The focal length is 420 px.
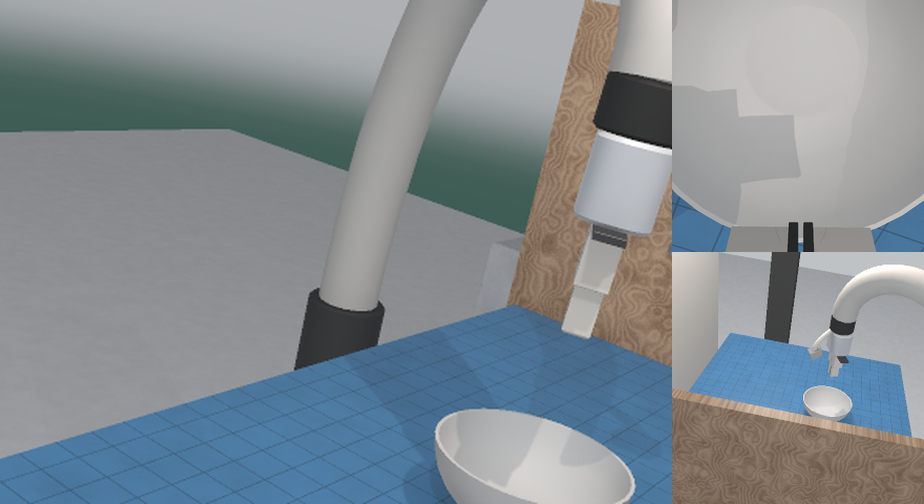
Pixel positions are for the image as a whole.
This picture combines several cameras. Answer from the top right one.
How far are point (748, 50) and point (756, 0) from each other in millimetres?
27

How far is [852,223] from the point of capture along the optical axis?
0.714 feet

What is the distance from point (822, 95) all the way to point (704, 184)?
8.2 cm

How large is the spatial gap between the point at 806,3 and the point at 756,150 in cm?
8.5

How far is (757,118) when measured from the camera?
243mm

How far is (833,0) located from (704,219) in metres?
0.16

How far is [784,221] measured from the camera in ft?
0.73

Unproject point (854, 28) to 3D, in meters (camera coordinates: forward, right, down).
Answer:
(0.224, 0.030, -0.051)

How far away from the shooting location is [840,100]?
24.1 centimetres

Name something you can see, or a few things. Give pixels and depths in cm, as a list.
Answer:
- bowl (805,102): 24.1 cm

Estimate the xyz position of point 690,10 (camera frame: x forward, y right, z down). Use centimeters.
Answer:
(19.8, -5.0, -5.4)

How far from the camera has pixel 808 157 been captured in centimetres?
24.5

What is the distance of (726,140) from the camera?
0.23 metres

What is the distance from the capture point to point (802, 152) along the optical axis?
24.6 centimetres

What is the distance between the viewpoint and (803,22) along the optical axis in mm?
222
